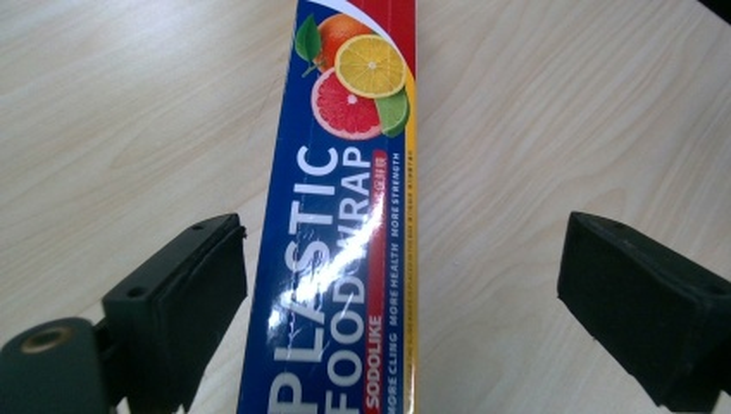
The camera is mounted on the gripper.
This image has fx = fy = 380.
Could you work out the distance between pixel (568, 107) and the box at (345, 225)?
17.9 centimetres
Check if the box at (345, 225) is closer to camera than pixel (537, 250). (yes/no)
yes
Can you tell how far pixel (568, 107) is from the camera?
22.6 centimetres
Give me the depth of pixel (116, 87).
18.6 centimetres
